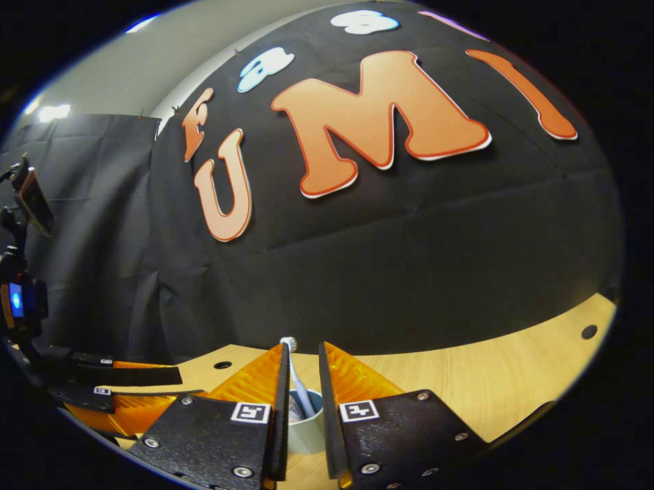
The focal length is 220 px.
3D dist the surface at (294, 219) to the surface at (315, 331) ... 28.1 cm.
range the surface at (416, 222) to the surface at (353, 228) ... 11.0 cm.
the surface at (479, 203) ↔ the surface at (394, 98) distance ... 23.5 cm.
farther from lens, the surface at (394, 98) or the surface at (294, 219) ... The surface at (294, 219).
